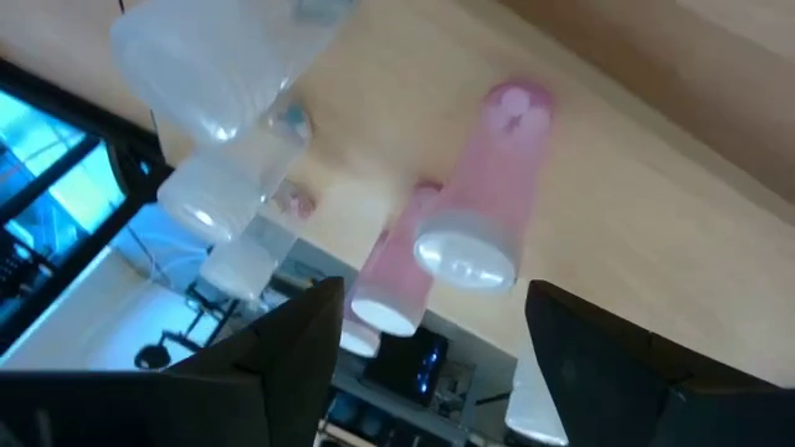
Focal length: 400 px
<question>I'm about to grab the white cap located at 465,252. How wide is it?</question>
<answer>Roughly 2.5 cm.</answer>
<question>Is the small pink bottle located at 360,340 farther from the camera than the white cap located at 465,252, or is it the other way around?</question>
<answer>The farther one is the small pink bottle.</answer>
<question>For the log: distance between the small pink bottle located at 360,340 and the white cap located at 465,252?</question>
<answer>My estimate is 11.2 cm.</answer>
